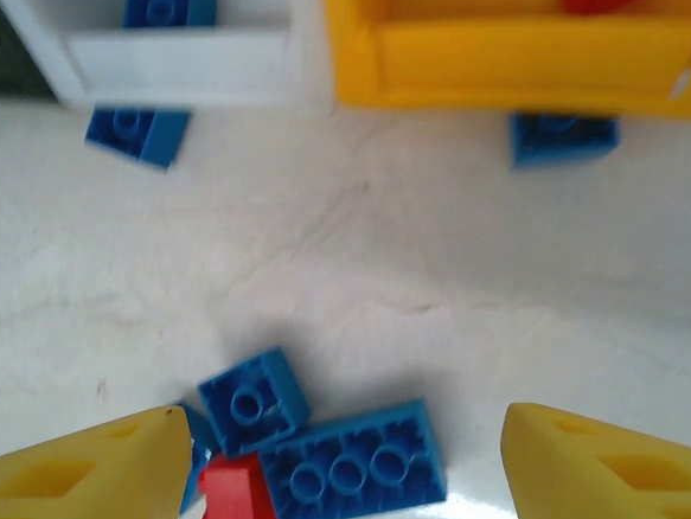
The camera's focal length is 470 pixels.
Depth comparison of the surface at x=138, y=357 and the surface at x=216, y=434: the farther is the surface at x=138, y=357.
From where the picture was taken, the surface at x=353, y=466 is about 174 millimeters away.
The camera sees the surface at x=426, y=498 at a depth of 163 millimeters.
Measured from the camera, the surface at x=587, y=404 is 170 millimeters away.
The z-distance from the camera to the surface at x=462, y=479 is 180 millimeters.
